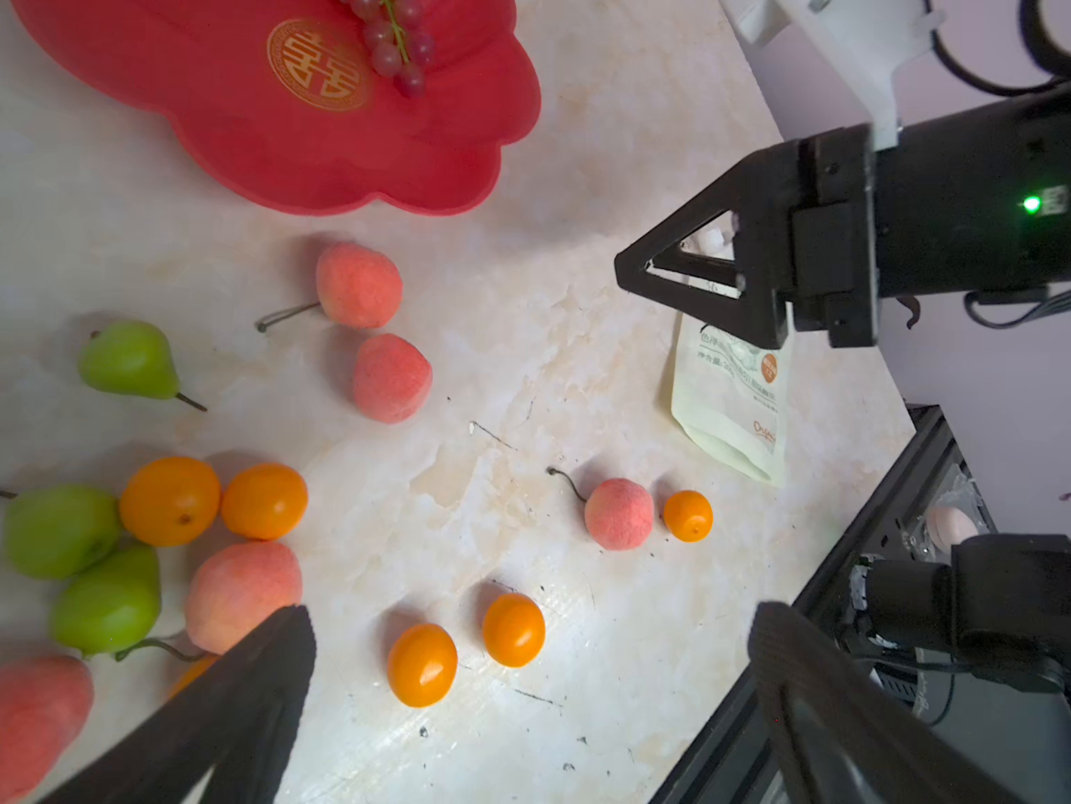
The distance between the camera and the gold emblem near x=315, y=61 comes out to 283 millimeters.
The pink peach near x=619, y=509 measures 41 millimeters across.
